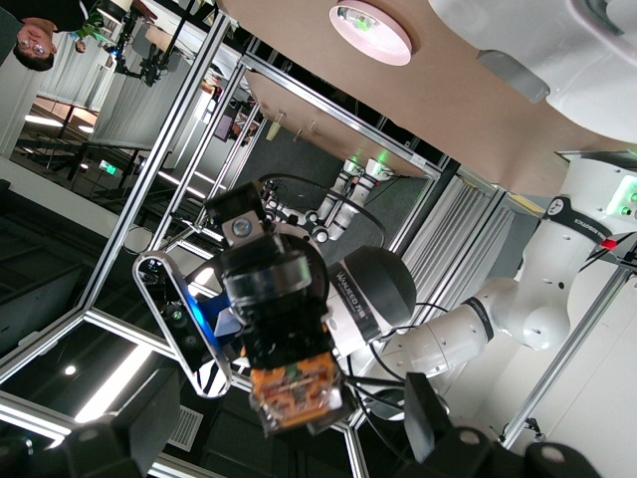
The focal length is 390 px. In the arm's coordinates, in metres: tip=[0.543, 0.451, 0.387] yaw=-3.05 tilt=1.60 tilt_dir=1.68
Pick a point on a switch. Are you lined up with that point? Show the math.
Switch: at (295, 382)
Going straight down, the gripper lands at: (317, 344)
Offset right in the picture ≈ -0.001 m
Offset up in the picture ≈ 0.007 m, ignoring height (the point only appears below the landing spot because of the viewpoint)
Picture right, in the arm's axes = (cos(yaw), sin(yaw)) = (cos(-3.05), sin(-3.05)) = (-0.996, -0.091)
Picture up, in the arm's axes = (-sin(yaw), cos(yaw)) = (0.091, -0.996)
Move = offset right × picture right + offset up × picture up = -0.001 × (-0.996, -0.091) + 0.007 × (0.091, -0.996) = (0.002, -0.007) m
Target = tip + move = (0.543, 0.451) + (0.002, -0.007) = (0.545, 0.444) m
Length of the move = √(0.002² + (-0.007)²) = 0.007 m
Lined up (within 0.02 m)? 0.007 < 0.02, so yes
